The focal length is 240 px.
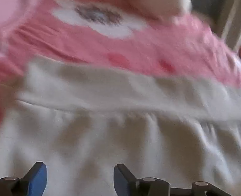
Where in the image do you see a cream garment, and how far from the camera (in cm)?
[127, 152], 22.4 cm

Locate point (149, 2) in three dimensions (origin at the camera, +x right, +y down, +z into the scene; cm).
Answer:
(8.9, -27.4, 64.6)

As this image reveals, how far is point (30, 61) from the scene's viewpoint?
277mm

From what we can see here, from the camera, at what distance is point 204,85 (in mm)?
334

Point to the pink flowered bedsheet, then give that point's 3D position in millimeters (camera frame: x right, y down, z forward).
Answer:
(111, 43), at (-16, -108, 470)

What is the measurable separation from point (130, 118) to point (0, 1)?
32.8 cm

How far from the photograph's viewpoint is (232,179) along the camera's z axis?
0.785ft

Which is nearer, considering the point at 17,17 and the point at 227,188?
the point at 227,188

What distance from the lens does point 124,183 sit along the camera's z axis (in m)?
0.112

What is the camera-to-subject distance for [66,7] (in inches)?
22.38

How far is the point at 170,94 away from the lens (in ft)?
1.007

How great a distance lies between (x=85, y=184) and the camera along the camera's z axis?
0.626 ft

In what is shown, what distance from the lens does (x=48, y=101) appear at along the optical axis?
24.1 centimetres

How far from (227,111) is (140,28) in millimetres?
337

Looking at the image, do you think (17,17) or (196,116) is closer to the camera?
(196,116)

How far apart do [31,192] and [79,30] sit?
426 mm

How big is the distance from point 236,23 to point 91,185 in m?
1.869

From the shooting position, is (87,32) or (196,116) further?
(87,32)

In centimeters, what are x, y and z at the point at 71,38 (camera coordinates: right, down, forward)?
(-9.0, -11.3, 43.5)
